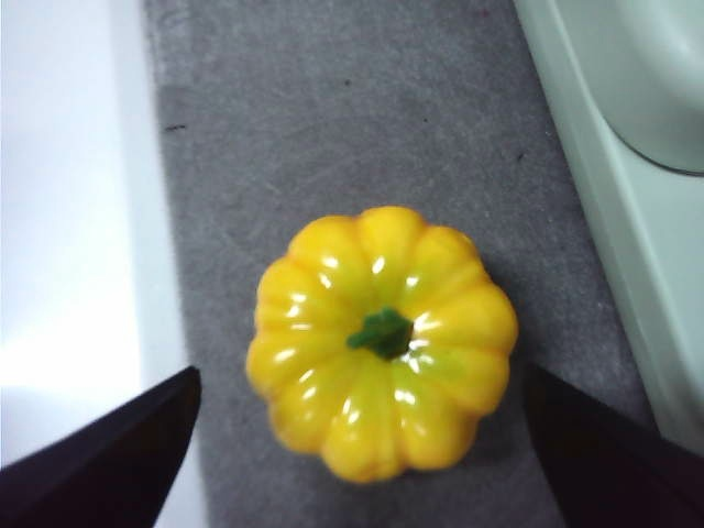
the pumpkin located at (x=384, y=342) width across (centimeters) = 7.3
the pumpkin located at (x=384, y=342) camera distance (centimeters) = 12.9
